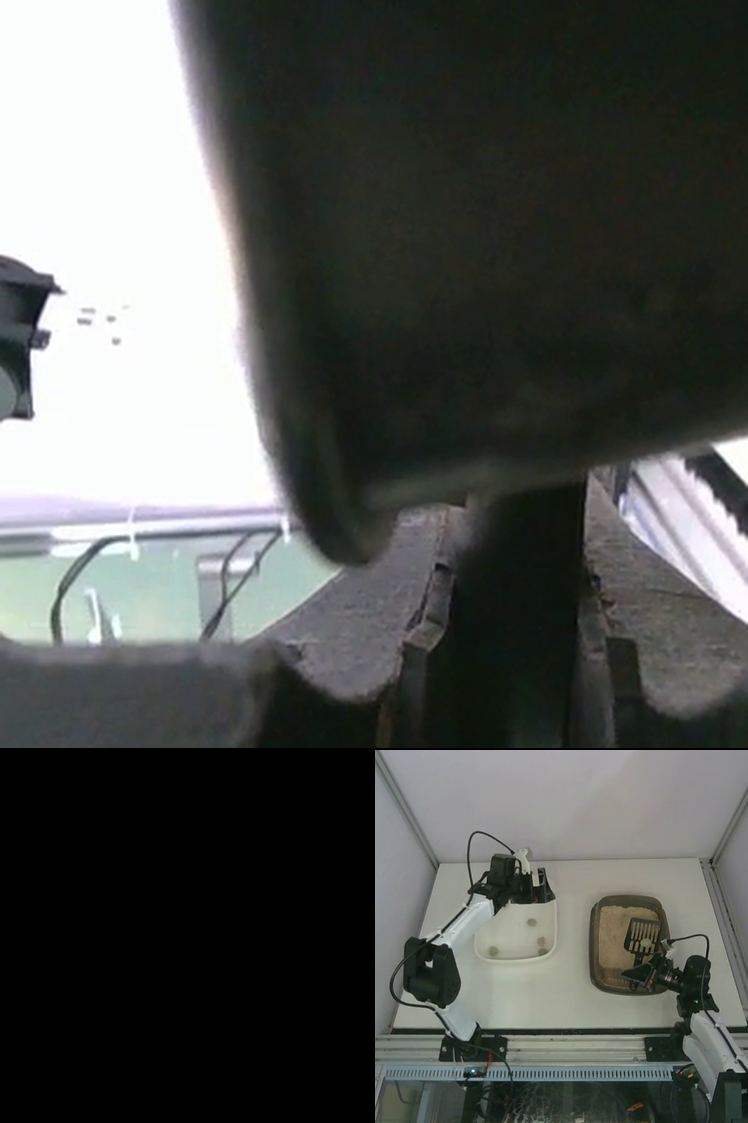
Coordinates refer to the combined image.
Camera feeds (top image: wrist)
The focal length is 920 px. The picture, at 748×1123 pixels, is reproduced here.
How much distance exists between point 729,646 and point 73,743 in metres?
0.061

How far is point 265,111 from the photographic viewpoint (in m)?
0.054

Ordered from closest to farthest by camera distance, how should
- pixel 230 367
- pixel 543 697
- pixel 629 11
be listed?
pixel 629 11 < pixel 543 697 < pixel 230 367

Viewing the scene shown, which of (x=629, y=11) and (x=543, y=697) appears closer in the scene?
(x=629, y=11)

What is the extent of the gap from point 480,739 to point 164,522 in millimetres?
899

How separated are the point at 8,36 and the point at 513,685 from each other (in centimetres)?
83.9

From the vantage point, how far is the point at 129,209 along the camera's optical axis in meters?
0.872

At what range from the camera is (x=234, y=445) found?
0.921 metres

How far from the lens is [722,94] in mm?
52

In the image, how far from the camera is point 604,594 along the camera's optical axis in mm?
95

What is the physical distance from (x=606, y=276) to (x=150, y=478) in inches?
36.26

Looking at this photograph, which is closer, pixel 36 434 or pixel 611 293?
pixel 611 293

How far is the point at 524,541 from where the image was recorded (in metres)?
0.089

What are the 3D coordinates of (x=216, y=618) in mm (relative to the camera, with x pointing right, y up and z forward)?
(-161, -256, 998)

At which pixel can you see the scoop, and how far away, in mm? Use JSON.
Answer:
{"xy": [704, 113], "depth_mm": 53}

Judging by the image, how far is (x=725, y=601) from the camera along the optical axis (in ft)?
0.296

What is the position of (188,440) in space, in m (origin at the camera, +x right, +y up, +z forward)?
(-0.174, -0.064, 0.919)

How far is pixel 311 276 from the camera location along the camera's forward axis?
0.059 meters
